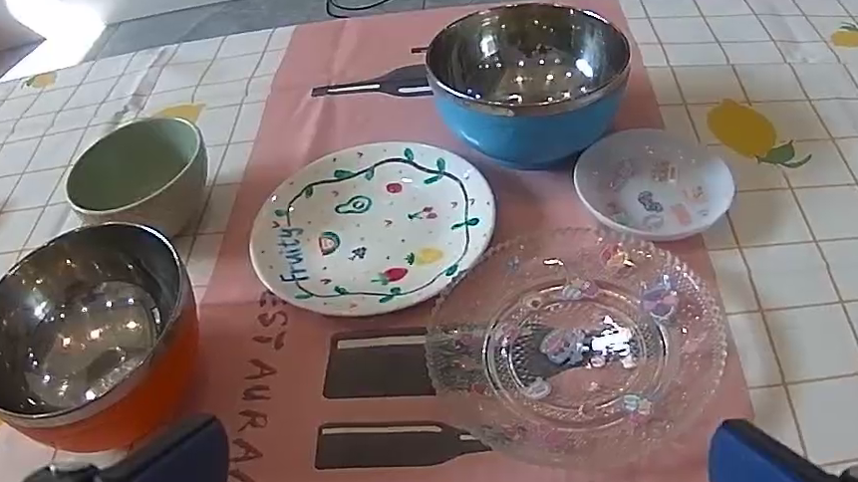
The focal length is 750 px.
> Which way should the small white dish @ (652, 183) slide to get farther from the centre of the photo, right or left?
right
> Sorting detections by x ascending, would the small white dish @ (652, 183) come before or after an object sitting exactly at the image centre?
after
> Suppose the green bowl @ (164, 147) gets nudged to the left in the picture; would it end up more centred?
no
